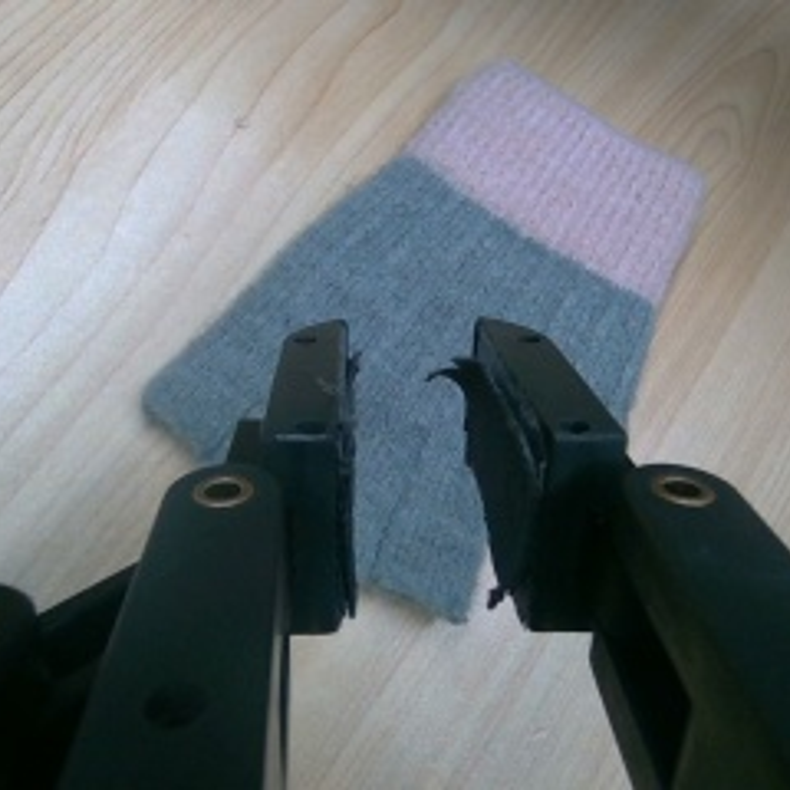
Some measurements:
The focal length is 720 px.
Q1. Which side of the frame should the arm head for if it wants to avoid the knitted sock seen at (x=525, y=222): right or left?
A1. Left

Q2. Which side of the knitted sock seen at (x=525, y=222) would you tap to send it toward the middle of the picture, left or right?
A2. Right

